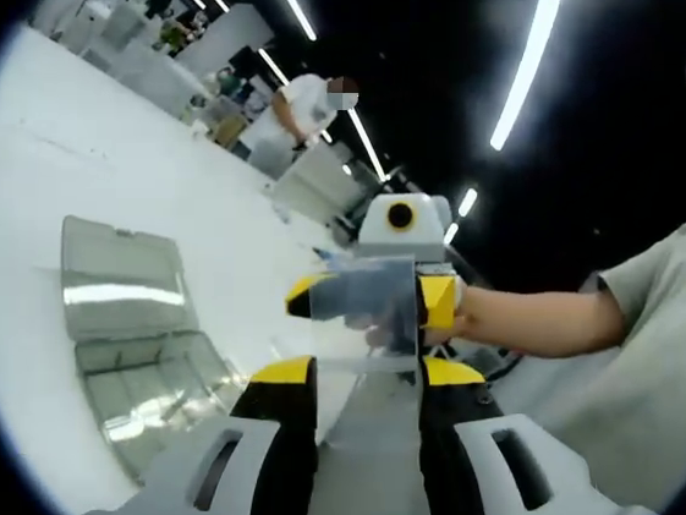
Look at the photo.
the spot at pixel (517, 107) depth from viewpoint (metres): 1.45
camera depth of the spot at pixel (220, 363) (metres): 0.24
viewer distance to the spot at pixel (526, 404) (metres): 1.55
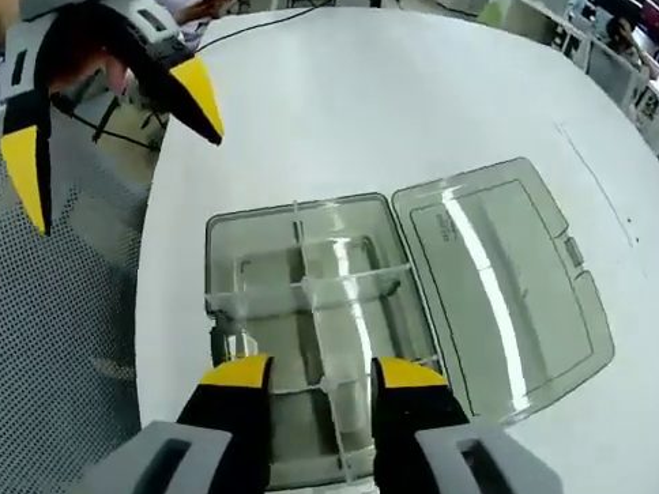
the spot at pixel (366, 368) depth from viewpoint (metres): 0.18
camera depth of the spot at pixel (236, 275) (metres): 0.20
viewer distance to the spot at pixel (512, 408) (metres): 0.12
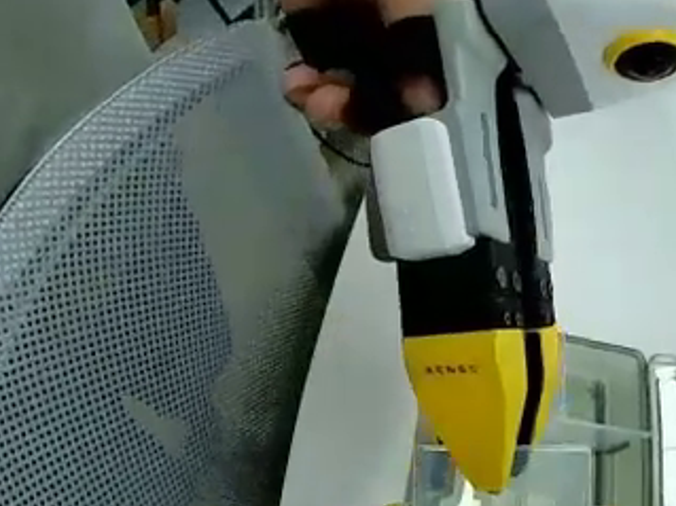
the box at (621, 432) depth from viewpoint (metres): 0.19
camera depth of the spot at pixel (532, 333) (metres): 0.12
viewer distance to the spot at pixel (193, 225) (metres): 0.23
